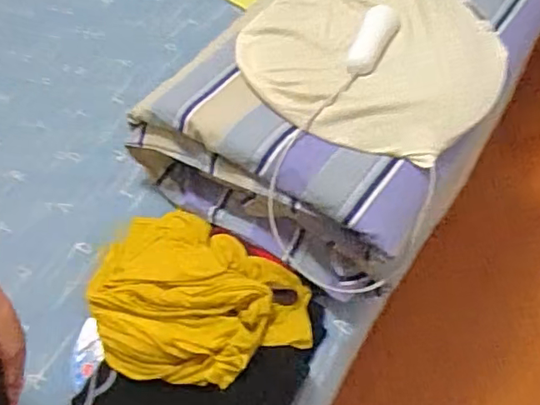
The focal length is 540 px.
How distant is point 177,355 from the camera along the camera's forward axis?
75.5 centimetres

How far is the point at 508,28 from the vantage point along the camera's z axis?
0.884m

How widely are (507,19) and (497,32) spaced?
0.061 m

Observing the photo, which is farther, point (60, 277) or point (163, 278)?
point (60, 277)

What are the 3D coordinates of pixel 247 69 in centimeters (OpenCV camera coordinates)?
(-3.5, -20.6, 82.2)

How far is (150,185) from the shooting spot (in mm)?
964

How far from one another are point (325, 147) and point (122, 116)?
46.5 cm

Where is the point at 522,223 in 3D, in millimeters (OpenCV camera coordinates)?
(737, 57, 1614)

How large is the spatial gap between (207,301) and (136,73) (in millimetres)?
554

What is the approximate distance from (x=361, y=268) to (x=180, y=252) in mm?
270

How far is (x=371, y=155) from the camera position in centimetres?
75.7

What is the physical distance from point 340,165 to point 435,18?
339mm

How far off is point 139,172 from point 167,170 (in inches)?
2.95

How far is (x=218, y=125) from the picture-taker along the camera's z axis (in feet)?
2.621

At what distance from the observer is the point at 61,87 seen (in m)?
1.074

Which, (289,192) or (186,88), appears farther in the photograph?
(186,88)

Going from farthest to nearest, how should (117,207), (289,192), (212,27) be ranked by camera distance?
(212,27)
(117,207)
(289,192)

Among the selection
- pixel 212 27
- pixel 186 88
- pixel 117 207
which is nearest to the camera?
pixel 186 88

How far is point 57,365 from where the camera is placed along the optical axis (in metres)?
0.805

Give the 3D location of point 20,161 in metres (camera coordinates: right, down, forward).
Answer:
(-0.455, -0.077, 0.983)

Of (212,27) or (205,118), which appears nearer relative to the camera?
(205,118)

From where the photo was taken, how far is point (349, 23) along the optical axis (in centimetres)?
86.9

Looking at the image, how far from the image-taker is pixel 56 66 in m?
1.090
